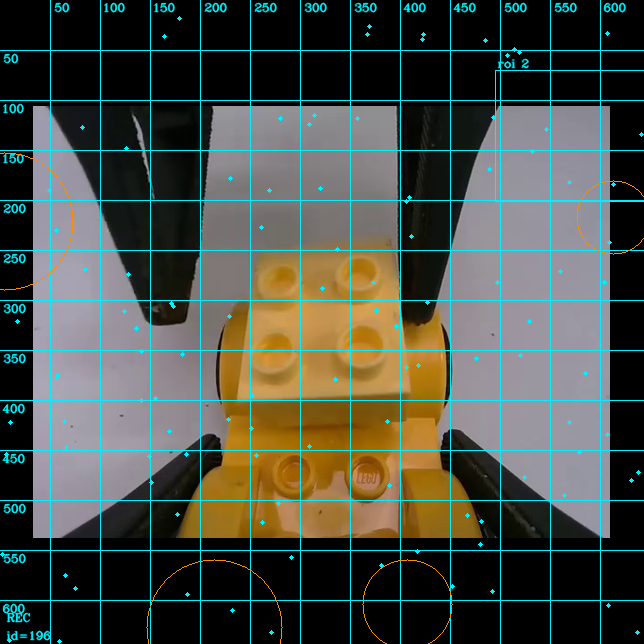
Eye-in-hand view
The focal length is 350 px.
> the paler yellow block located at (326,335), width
Roughly 3.2 cm.
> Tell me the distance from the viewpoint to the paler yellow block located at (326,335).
Roughly 7.0 cm.
